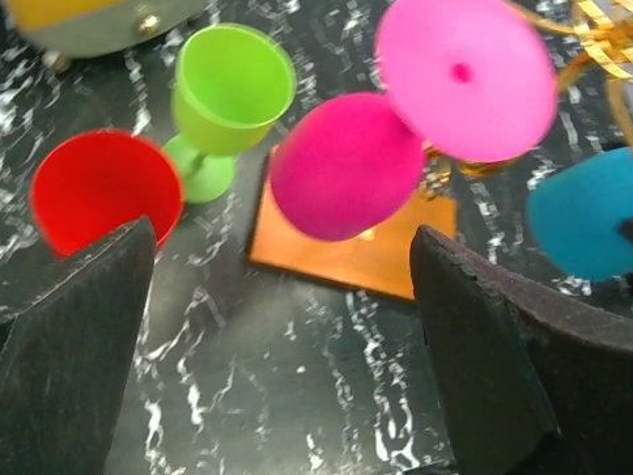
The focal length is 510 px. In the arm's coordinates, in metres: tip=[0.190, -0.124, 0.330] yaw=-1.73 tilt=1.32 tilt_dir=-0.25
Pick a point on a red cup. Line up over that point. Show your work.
Red cup: at (105, 179)
Spot straight below the gripper: (158, 345)
Error right in the picture: about -0.057 m
Error up in the picture: about 0.093 m
Picture right, in the arm's axes = (cos(yaw), sin(yaw)) = (cos(-1.73), sin(-1.73)) = (-0.159, -0.987)
Picture up, in the arm's axes = (-sin(yaw), cos(yaw)) = (0.987, -0.159)
Move = error right * picture right + error up * picture up = -0.057 * (-0.159, -0.987) + 0.093 * (0.987, -0.159) = (0.101, 0.041) m
Goal = tip + move = (0.190, -0.124) + (0.101, 0.041) = (0.291, -0.083) m
Distance to move = sqrt(0.101^2 + 0.041^2) = 0.109 m
Lined up before moving (within 0.02 m)? 0.109 >= 0.02, so no
